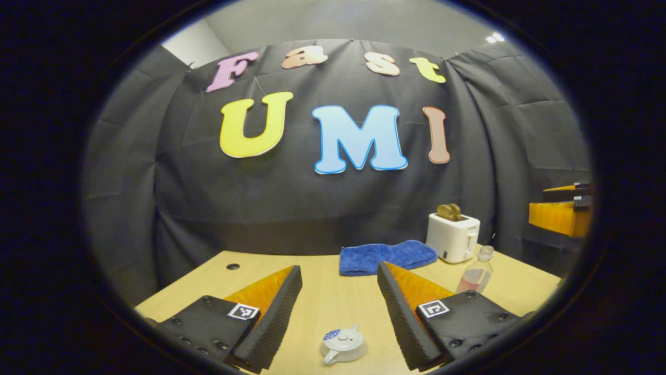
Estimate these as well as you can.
Question: Report the depth value at the spot at column 425, row 233.
Answer: 68.4 cm.

Question: The spot at column 384, row 220 vs the spot at column 400, row 253, which is nearer the lens?
Answer: The spot at column 400, row 253.

Question: Report the depth value at the spot at column 337, row 77.
Answer: 66.0 cm.

Question: How far does the spot at column 211, row 256 lie from the point of view of this shot?
Answer: 65.5 cm.

Question: Looking at this photo, what's the depth of the spot at column 341, row 128?
Answer: 65.4 cm.

Question: What's the range from the camera to the spot at column 267, row 141?
Answer: 62.2 cm.

